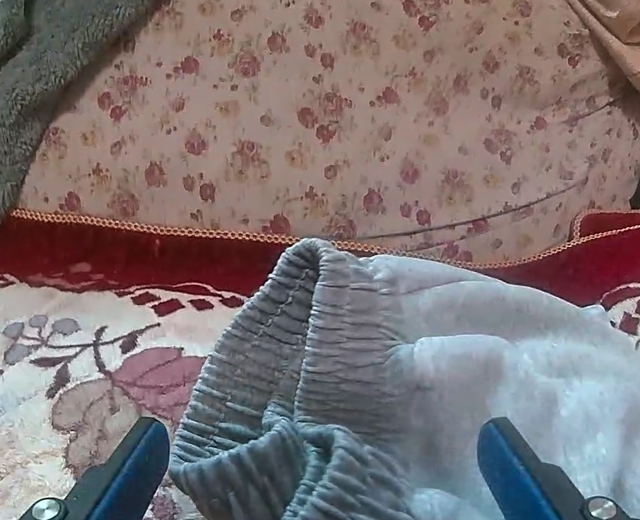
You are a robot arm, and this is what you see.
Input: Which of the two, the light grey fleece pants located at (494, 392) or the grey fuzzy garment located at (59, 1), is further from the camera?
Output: The grey fuzzy garment.
